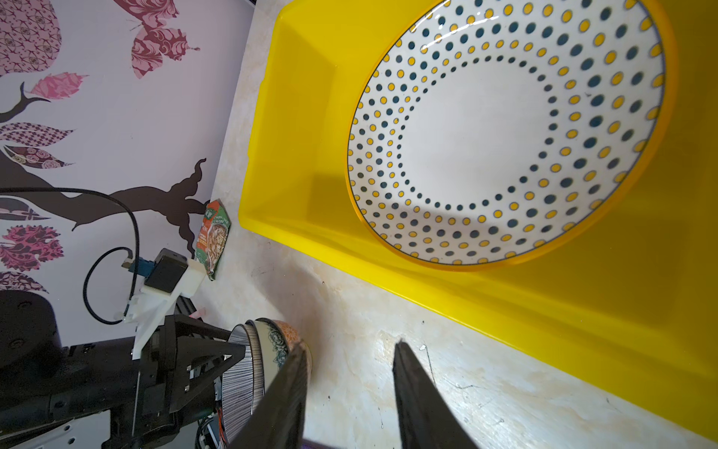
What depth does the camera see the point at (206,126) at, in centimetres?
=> Approximately 63.4cm.
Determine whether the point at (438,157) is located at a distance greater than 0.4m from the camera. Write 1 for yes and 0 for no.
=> 0
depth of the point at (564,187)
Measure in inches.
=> It's roughly 6.0in from the lens.
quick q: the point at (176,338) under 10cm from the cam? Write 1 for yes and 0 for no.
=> 0
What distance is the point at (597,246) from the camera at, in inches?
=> Its depth is about 6.6in.
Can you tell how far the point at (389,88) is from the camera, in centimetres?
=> It's 24.9cm away.
